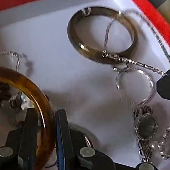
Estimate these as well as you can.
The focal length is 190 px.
The scene depth at the watch @ 145,127 is 15.9 cm.
From the viewpoint of this photo, the red box @ 160,26 is 18.3 cm away.
distance from the red box @ 160,26 to the watch @ 145,127 is roughly 10.1 cm
Out of the surface at 65,152 and the surface at 149,94, the one further from the camera is the surface at 149,94.
In this image, the depth of the surface at 164,41 is roughly 18.7 cm.
